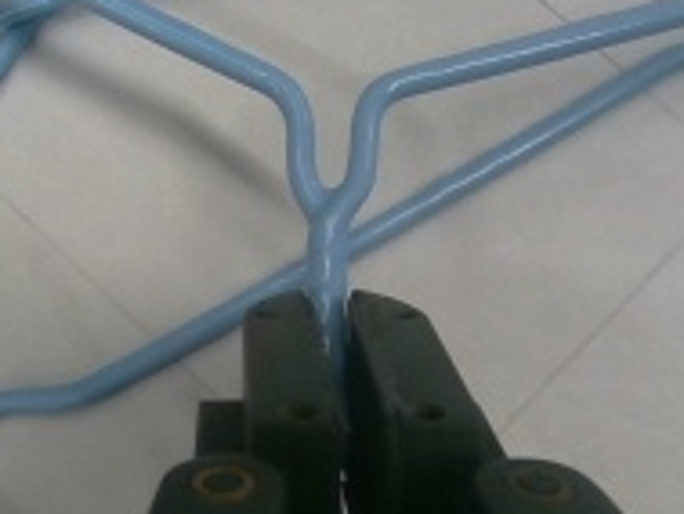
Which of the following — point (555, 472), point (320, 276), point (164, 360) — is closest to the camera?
point (555, 472)

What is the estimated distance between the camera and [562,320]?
144mm

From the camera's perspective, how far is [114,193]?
143 mm

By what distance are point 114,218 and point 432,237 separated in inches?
2.28

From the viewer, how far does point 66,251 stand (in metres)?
0.142

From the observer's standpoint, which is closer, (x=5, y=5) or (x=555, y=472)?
(x=555, y=472)

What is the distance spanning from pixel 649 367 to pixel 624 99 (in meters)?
0.048

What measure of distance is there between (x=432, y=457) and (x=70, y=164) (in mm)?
98

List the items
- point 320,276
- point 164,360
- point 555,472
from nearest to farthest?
1. point 555,472
2. point 320,276
3. point 164,360

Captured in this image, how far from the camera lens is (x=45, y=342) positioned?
5.51 inches

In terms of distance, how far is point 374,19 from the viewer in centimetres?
14.7

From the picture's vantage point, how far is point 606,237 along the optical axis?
146mm

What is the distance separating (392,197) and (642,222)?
44mm

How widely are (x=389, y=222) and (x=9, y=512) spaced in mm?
88

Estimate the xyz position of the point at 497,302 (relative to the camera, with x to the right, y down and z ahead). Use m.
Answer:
(0.027, 0.008, 0.144)

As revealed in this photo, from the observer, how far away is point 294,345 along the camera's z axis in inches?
3.59

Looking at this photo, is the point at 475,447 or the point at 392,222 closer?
the point at 475,447

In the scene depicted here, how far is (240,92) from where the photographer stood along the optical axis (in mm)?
145

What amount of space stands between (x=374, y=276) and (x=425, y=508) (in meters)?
0.072

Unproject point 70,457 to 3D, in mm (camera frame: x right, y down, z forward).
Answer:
(-50, 37, 138)

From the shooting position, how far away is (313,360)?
3.47 inches

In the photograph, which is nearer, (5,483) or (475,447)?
(475,447)

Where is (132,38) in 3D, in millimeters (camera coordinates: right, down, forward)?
(-39, -40, 145)
